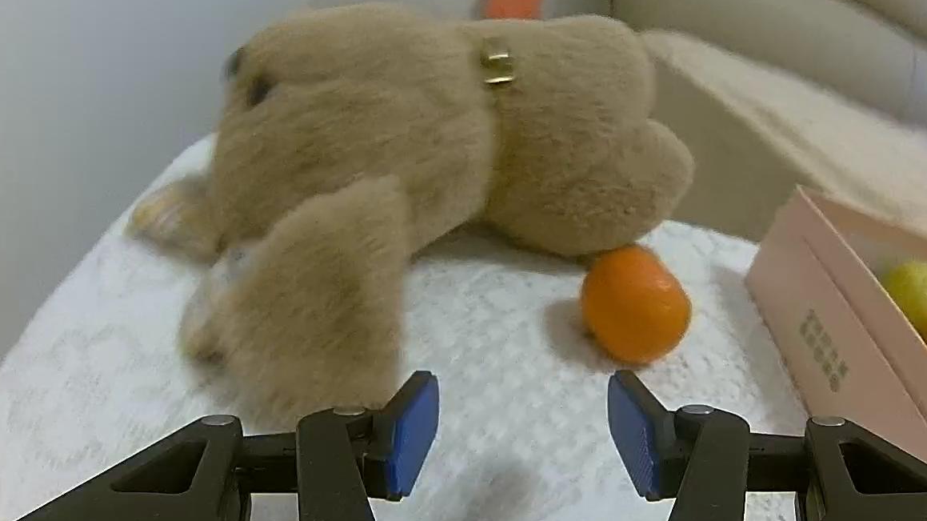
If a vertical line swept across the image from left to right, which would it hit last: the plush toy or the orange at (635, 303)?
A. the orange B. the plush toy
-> A
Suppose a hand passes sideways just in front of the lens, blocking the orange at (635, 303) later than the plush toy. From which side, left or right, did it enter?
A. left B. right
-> A
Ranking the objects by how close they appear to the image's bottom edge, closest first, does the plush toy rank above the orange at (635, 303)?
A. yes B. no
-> B
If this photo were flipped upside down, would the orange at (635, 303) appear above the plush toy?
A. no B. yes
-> B
